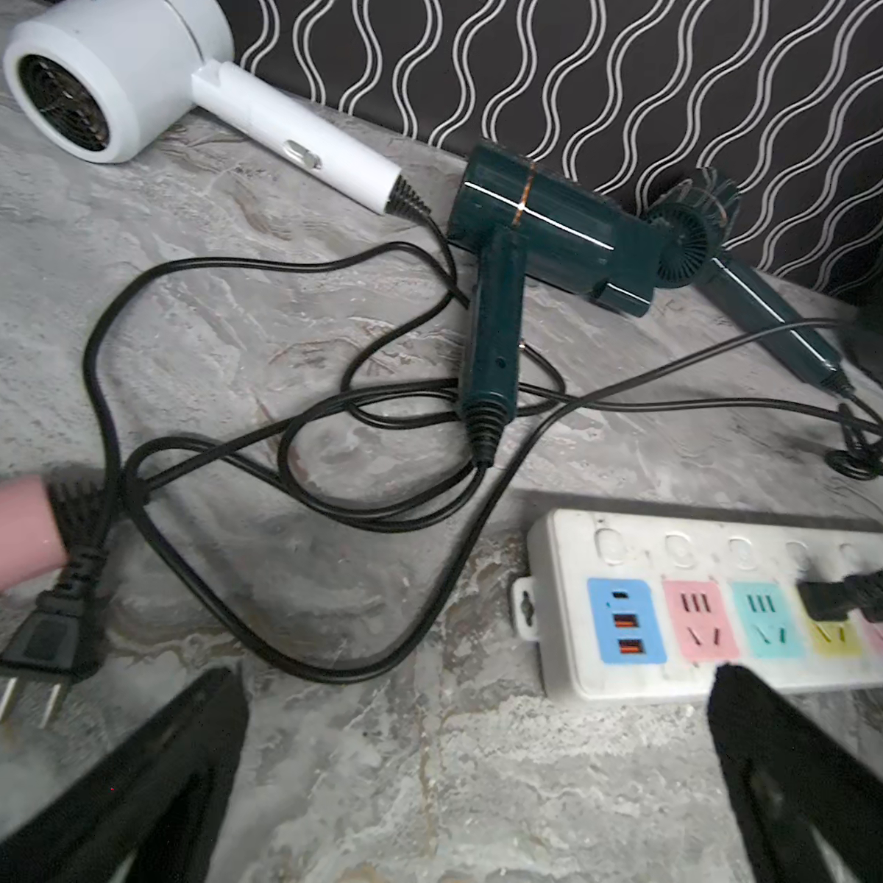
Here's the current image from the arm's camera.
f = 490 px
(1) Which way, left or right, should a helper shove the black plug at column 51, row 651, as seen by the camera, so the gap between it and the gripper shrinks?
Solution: right
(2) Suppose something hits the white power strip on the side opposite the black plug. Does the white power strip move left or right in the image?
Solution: left
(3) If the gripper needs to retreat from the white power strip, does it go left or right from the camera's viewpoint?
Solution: left
